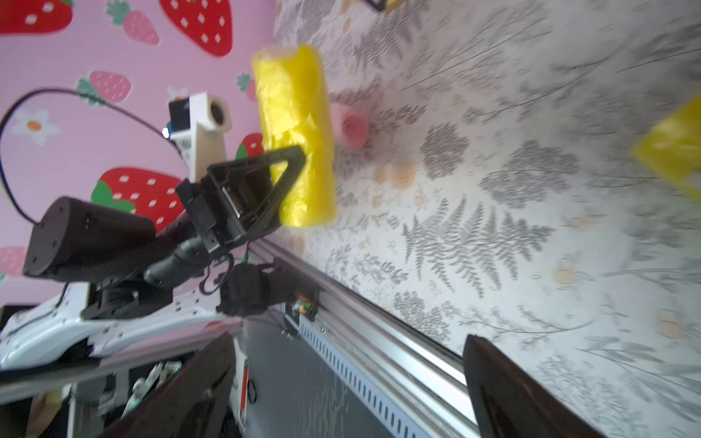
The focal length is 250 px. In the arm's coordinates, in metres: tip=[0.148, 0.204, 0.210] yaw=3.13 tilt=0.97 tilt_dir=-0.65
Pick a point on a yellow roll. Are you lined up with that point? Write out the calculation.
Yellow roll: pixel (297, 133)
Going straight down, the gripper lands at: (518, 281)
Error right in the image: about -0.099 m
Error up in the image: about 0.117 m
Image right, in the arm's axes = (cos(yaw), sin(yaw)) = (cos(3.13), sin(3.13)) = (-1.000, 0.012)
Image up, in the arm's axes = (-sin(yaw), cos(yaw)) = (-0.012, -1.000)
Move = error right * image right + error up * image up = -0.099 * (-1.000, 0.012) + 0.117 * (-0.012, -1.000) = (0.098, -0.118) m
Target = tip + move = (0.148, 0.204) + (0.098, -0.118) = (0.246, 0.086) m
Distance to move = sqrt(0.098^2 + (-0.118)^2) = 0.153 m
Lined up (within 0.02 m)? 0.153 >= 0.02, so no
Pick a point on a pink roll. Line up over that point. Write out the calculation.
Pink roll: pixel (351, 128)
Going straight down, the gripper lands at: (518, 281)
Error right in the image: about -0.196 m
Error up in the image: about 0.186 m
Image right, in the arm's axes = (cos(yaw), sin(yaw)) = (cos(3.13), sin(3.13)) = (-1.000, 0.012)
Image up, in the arm's axes = (-sin(yaw), cos(yaw)) = (-0.012, -1.000)
Move = error right * image right + error up * image up = -0.196 * (-1.000, 0.012) + 0.186 * (-0.012, -1.000) = (0.194, -0.188) m
Target = tip + move = (0.148, 0.204) + (0.194, -0.188) = (0.342, 0.016) m
Distance to move = sqrt(0.194^2 + (-0.188)^2) = 0.270 m
Lined up already (within 0.02 m)? 0.270 >= 0.02, so no
